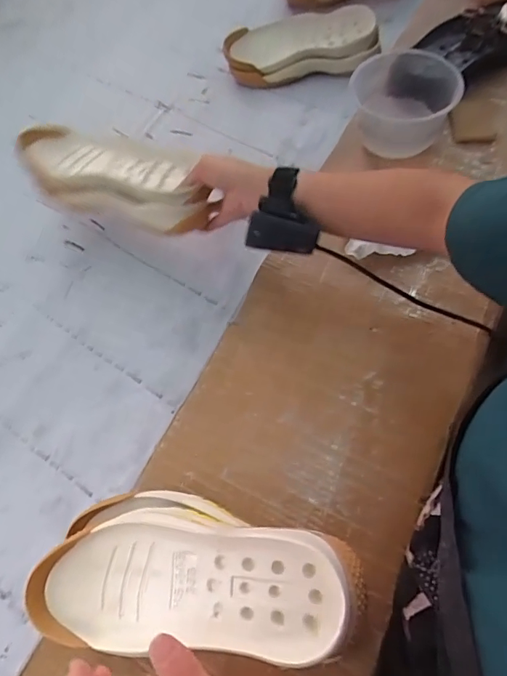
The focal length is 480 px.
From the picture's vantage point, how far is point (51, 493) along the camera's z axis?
509 millimetres

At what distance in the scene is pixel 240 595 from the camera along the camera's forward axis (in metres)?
0.326

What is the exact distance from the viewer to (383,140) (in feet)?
2.005

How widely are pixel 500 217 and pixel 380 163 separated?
1.174 feet

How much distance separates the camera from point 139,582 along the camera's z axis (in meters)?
0.361

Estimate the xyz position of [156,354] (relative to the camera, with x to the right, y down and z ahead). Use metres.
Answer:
(-0.116, 0.019, 0.569)

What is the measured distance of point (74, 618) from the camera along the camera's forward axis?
360 millimetres

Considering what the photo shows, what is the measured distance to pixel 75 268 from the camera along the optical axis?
63.7 cm

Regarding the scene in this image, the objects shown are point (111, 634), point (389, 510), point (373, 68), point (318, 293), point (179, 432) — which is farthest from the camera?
point (373, 68)

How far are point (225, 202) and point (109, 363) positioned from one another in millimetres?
232

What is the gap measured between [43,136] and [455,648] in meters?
0.654

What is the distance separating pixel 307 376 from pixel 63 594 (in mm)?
294

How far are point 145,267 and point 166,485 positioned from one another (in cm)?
29.4

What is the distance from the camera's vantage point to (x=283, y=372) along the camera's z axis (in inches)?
20.23

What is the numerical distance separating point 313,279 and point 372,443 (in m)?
0.203

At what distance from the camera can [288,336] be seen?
0.534 m

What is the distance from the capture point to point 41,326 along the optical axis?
0.602 metres

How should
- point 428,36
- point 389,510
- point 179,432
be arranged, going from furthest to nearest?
1. point 428,36
2. point 179,432
3. point 389,510

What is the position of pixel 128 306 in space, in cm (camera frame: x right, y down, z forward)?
(-15.8, -4.0, 60.6)

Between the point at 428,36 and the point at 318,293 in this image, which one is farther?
the point at 428,36

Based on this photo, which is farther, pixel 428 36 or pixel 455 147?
pixel 428 36

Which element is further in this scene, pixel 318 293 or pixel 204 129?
pixel 204 129

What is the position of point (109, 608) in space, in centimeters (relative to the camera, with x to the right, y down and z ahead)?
(-10.8, 20.3, 35.9)
